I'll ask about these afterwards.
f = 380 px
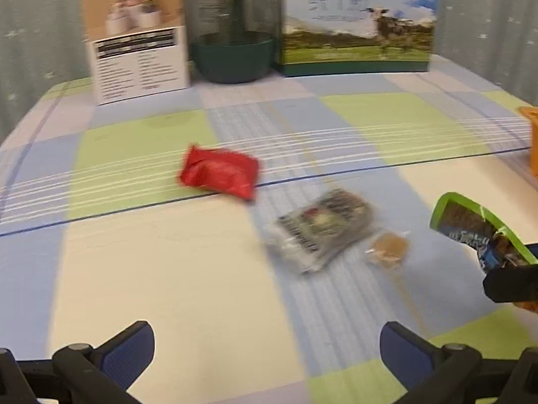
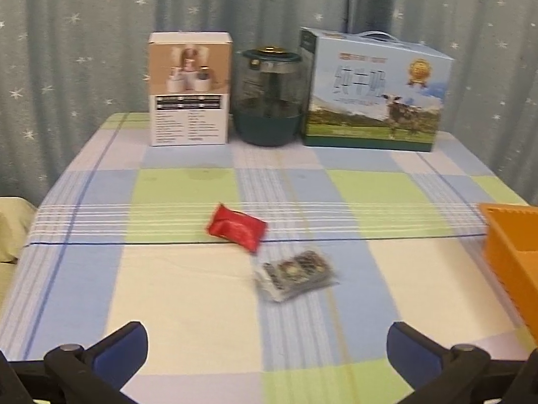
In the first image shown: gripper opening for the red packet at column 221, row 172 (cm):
4
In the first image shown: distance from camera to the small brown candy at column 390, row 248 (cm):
25
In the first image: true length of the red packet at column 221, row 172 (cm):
6
